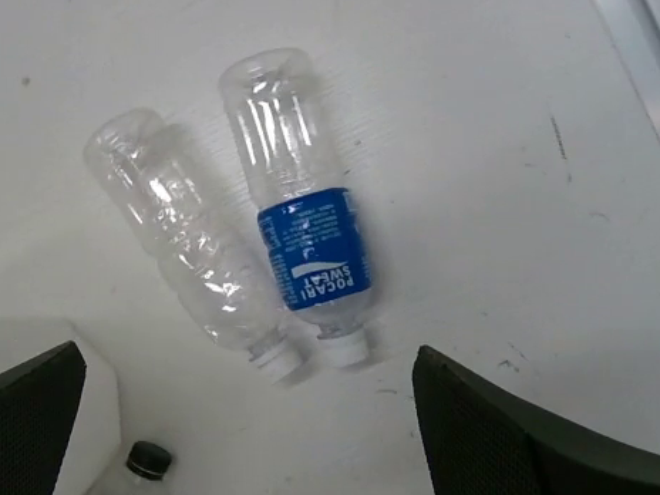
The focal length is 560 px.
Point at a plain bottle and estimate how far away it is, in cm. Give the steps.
Pixel: (137, 158)
Opposite edges: (114, 119), (288, 373)
Apparent size = √((288 − 114)² + (373 − 119)²) = 308 px
Real size ≈ 22.9 cm
Depth = focal length × real size ÷ apparent size = 560 × 22.9 ÷ 308 = 41.6 cm
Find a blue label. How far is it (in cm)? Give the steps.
Pixel: (312, 233)
Opposite edges: (300, 198), (329, 301)
Apparent size = √((329 − 300)² + (301 − 198)²) = 107 px
Real size ≈ 6.6 cm
Depth = focal length × real size ÷ apparent size = 560 × 6.6 ÷ 107 = 34.5 cm
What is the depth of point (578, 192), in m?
0.367
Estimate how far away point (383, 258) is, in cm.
39.5
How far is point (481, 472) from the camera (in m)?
0.100
